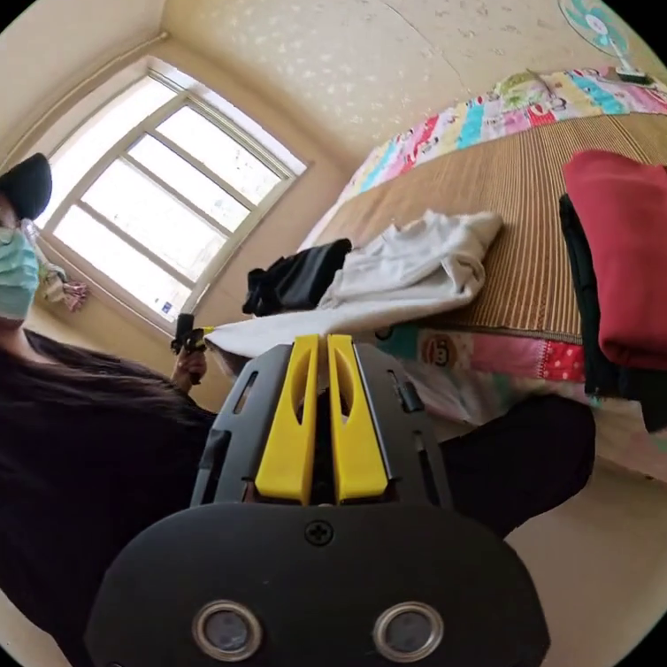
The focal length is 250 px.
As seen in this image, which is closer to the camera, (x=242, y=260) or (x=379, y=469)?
(x=379, y=469)

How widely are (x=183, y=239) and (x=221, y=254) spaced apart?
317mm

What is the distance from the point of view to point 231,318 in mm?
1657

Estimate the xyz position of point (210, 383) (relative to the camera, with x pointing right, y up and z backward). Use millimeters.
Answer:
(-915, -368, -1670)

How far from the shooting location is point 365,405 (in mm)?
82

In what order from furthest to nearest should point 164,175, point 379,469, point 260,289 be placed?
point 164,175, point 260,289, point 379,469

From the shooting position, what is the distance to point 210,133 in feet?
4.894

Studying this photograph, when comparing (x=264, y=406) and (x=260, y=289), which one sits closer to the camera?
(x=264, y=406)

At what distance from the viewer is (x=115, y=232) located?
1.242m

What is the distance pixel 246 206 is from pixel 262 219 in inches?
9.17

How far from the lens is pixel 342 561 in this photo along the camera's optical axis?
0.122 ft

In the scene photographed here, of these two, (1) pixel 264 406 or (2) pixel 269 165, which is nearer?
(1) pixel 264 406

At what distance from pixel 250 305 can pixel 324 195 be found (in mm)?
1288

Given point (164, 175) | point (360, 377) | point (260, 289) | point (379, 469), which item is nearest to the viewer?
point (379, 469)

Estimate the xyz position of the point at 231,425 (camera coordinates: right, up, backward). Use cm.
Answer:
(-3.2, -2.9, -7.1)

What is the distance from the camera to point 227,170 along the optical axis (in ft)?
5.328

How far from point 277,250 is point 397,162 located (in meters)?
1.025

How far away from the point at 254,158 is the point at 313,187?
580 mm

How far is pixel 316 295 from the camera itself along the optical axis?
77.6cm

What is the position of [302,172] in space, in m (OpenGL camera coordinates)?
(-0.236, 1.295, -1.752)

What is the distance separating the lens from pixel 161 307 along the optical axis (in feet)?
4.909

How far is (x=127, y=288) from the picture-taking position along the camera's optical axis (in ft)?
4.418

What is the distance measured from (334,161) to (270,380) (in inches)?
91.33
